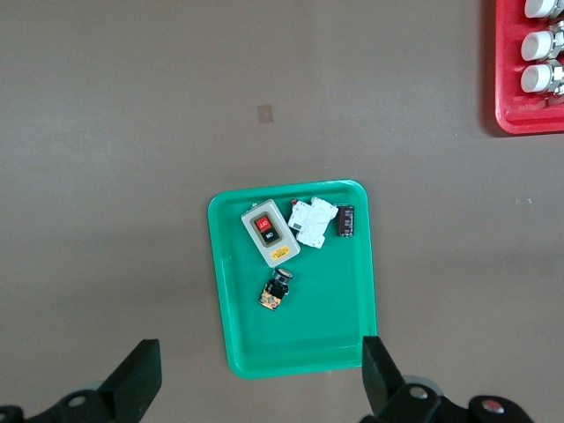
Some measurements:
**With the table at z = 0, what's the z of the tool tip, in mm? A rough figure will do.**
428 mm.

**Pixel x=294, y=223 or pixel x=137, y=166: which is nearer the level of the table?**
Pixel x=137, y=166.

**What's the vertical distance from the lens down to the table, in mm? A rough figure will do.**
582 mm.

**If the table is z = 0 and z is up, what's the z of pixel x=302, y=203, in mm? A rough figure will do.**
32 mm.

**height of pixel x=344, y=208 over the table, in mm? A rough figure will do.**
23 mm.

